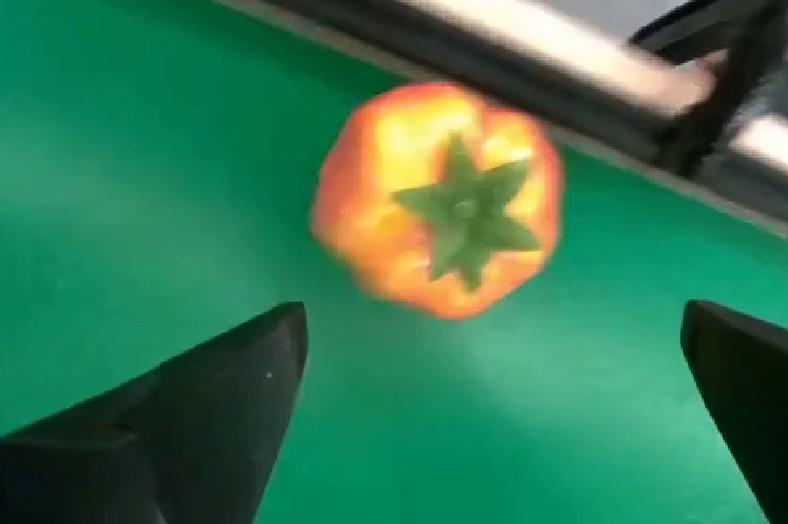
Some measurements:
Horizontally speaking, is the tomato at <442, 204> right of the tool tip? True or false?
False

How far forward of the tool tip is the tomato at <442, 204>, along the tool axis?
About 5.5 cm.

